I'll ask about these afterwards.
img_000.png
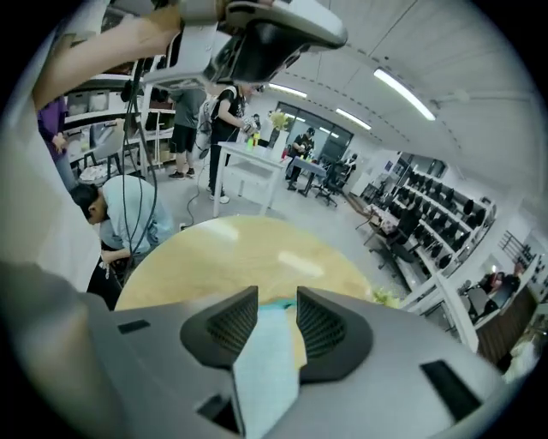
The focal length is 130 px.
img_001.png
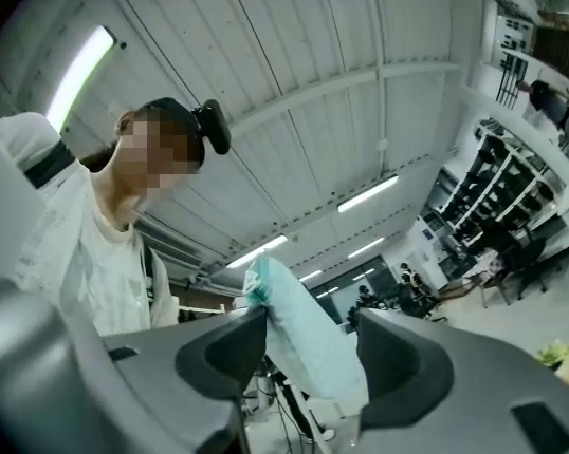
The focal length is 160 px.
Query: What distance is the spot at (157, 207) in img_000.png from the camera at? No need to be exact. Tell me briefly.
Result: Maybe 0.7 metres.
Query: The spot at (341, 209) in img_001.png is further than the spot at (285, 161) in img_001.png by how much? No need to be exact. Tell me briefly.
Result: Depth difference is 0.5 metres.
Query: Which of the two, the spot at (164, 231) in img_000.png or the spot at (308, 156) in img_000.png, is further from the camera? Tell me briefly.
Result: I'd go with the spot at (308, 156) in img_000.png.
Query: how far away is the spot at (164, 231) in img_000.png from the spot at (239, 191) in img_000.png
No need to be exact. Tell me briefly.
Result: Somewhere around 1.4 metres.
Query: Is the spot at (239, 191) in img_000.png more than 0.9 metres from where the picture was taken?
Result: Yes
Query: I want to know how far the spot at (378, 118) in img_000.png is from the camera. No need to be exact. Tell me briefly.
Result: The depth is 2.5 metres.
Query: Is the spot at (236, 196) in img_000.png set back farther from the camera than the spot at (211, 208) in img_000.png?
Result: Yes
